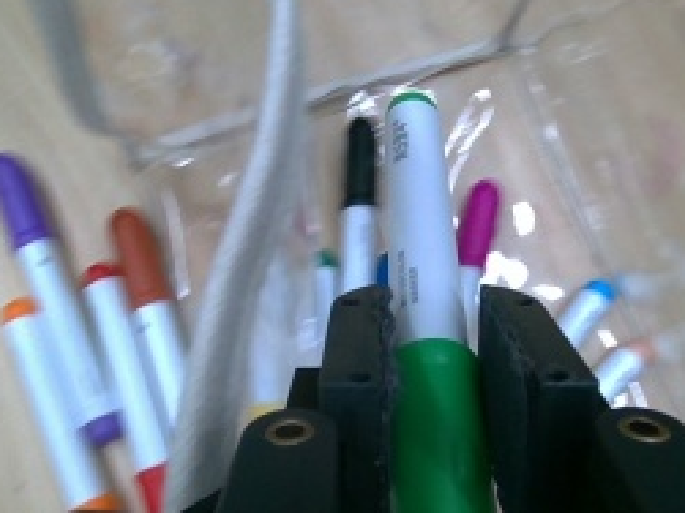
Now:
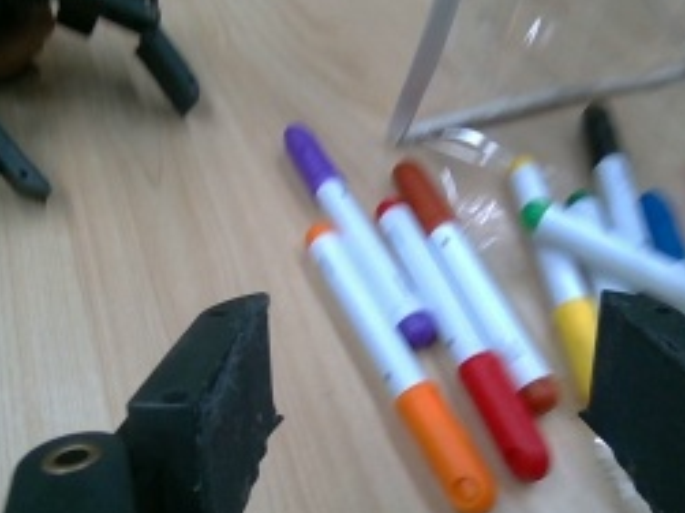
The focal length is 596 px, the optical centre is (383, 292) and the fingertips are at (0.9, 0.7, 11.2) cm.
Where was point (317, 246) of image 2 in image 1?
[10, 331]
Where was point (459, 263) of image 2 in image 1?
[154, 355]
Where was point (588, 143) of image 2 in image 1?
[345, 172]
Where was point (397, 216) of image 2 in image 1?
[101, 290]
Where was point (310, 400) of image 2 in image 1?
out of view
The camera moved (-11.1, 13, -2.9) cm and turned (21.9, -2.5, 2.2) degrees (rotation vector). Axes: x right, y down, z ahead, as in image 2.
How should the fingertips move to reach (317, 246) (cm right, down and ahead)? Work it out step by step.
Match in image 1: (10, 331)
Lens distortion: small
Without the rotation = (10, 331) rotated by (-21.9, 2.5, -2.2) degrees = (14, 589)
Parallax in y = 589 - 246 = 343 px
Pixels from centre = 589 - 292 = 297 px
Depth = (focal length · move down - pixels from centre · move ahead) / parallax = (596 · 13 - 297 · (-2.9)) / 343 = (7748 - (-861.3)) / 343 = 8609.3 / 343 = 25.1 cm
Right of the camera = (x - centre x) · depth / focal length = (317 - 383) · 25.1 / 596 = -2.8 cm
Down from the camera = (y - centre y) · depth / focal length = (246 - 292) · 25.1 / 596 = -1.9 cm
Offset = (right, down, depth) - fingertips = (-2.8, -1.9, 25.1) - (0.9, 0.7, 11.2) = (-3.7, -2.6, 13.9) cm
Between the fingers? no
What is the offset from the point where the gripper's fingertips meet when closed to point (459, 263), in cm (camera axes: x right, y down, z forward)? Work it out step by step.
Match in image 1: (154, 355)
Lens distortion: small
Without the rotation = (154, 355) rotated by (-21.9, 2.5, -2.2) degrees = (164, 614)
Parallax in y = 614 - 263 = 351 px
Pixels from centre = 614 - 292 = 322 px
Depth = (focal length · move down - pixels from centre · move ahead) / parallax = (596 · 13 - 322 · (-2.9)) / 351 = (7748 - (-933.8)) / 351 = 8681.8 / 351 = 24.7 cm
Right of the camera = (x - centre x) · depth / focal length = (459 - 383) · 24.7 / 596 = 3.1 cm
Down from the camera = (y - centre y) · depth / focal length = (263 - 292) · 24.7 / 596 = -1.2 cm
Offset = (right, down, depth) - fingertips = (3.1, -1.2, 24.7) - (0.9, 0.7, 11.2) = (2.2, -1.9, 13.5) cm
Between the fingers? no
